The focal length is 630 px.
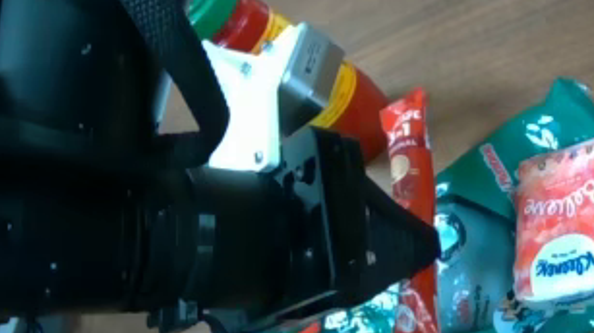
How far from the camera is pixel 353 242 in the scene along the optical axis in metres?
0.22

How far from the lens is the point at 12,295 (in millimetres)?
194

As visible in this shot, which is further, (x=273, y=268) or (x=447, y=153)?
(x=447, y=153)

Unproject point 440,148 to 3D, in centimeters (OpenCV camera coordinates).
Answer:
(9.3, -1.2, 39.9)

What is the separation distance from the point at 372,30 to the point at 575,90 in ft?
0.70

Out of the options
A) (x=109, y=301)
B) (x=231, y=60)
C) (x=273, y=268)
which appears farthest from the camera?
(x=231, y=60)

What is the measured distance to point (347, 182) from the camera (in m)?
0.23

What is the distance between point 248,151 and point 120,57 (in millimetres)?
93

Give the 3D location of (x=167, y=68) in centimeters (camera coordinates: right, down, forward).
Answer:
(-3.7, -2.8, 19.7)

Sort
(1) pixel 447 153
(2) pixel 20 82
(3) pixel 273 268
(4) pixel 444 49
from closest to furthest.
(2) pixel 20 82
(3) pixel 273 268
(1) pixel 447 153
(4) pixel 444 49

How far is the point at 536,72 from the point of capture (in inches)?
14.58

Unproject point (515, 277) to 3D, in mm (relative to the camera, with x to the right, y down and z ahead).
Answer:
(101, 52, 277)

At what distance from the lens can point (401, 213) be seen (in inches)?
11.14

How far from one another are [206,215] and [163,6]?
0.231 ft

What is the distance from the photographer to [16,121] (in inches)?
7.28

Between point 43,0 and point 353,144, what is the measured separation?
0.365 ft

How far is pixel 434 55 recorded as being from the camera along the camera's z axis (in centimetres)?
44.5

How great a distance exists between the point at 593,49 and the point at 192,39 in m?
0.26

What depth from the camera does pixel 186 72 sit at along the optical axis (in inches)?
7.75

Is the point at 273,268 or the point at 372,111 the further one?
the point at 372,111

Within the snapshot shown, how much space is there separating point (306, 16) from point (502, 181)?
12.44 inches

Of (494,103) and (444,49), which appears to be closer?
(494,103)

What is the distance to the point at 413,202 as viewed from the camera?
31.7cm
